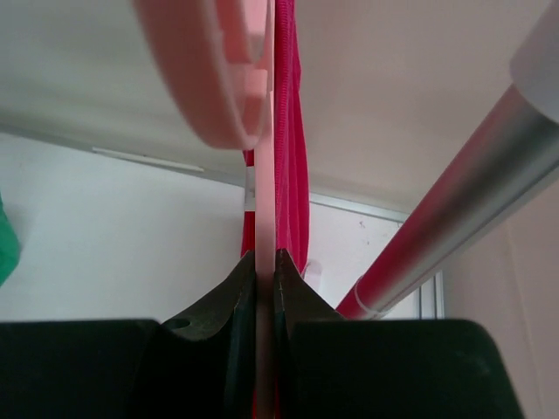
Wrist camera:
Question: Compare the depth of the surface at <22, 259> and the surface at <305, 339>; which is closer to the camera?
Answer: The surface at <305, 339>

Question: Compare the depth of the surface at <31, 140> and the surface at <137, 271>; which is closer to the camera?
Answer: The surface at <137, 271>

Question: Compare the depth of the surface at <240, 325> and the surface at <481, 401>; which is closer to the camera?
Answer: The surface at <481, 401>

Question: What's the depth of the surface at <544, 123> in this frame? In millimetres, please.
Answer: 74 mm

Question: How far is it from the surface at <544, 123> over to the surface at <240, 325>? In millimetres, please.
Answer: 78 mm

Question: Give the 3D distance separating the surface at <481, 401> and the surface at <305, 339>. In millimetres, please.
Answer: 16 mm

